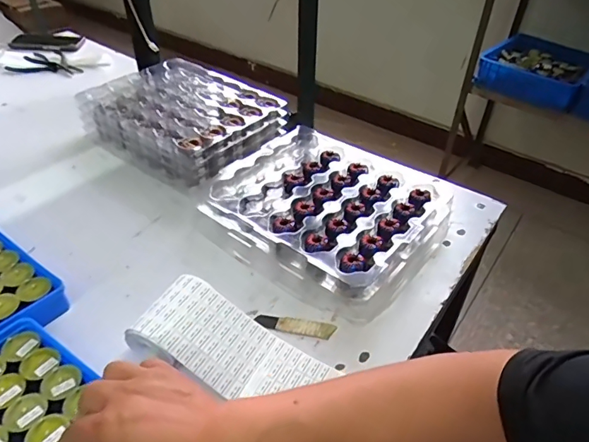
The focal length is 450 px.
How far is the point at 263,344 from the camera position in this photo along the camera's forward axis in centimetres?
50.6

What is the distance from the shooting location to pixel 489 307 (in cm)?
146.7

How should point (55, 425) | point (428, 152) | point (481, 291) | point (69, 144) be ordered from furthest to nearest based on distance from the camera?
point (428, 152)
point (481, 291)
point (69, 144)
point (55, 425)

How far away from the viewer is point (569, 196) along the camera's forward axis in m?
1.84

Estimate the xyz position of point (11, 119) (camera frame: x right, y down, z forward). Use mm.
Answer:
(-541, -196, 903)

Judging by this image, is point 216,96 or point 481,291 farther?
point 481,291

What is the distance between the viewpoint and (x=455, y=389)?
349 mm

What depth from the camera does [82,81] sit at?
1064mm

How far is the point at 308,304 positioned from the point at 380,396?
0.22m

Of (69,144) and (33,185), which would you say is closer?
(33,185)

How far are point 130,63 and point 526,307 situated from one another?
141.0cm

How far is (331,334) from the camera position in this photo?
528 mm

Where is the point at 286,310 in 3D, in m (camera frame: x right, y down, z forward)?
(-0.010, 0.113, 0.566)

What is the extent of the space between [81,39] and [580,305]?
1.75 meters

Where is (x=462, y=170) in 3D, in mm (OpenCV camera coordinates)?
(795, -240, 2063)

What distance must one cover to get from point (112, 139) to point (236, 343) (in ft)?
1.66

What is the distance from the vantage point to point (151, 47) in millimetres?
956

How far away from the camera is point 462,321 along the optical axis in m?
1.40

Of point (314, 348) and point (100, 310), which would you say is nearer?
point (314, 348)

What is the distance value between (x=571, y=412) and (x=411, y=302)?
0.27 meters

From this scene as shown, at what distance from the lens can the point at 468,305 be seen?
145.7 cm

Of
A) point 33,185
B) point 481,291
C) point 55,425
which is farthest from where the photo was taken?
point 481,291

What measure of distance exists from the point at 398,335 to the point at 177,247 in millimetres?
333
